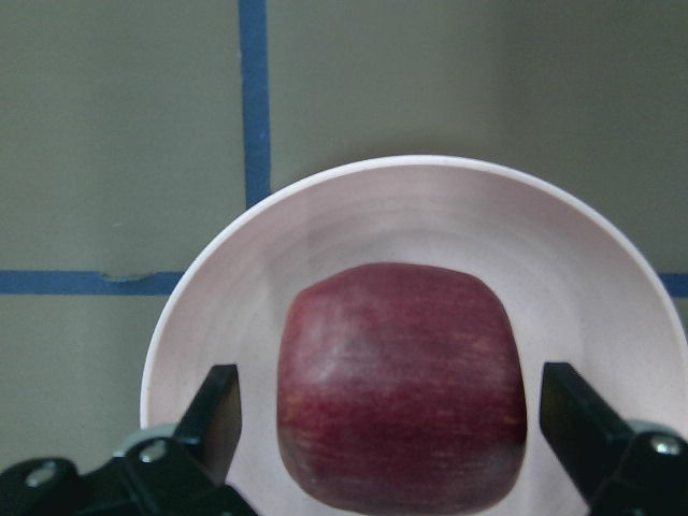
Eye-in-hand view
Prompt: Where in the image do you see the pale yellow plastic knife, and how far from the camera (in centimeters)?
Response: No pale yellow plastic knife visible

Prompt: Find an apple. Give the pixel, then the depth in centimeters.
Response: [404, 387], 12.0 centimeters

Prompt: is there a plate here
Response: Yep

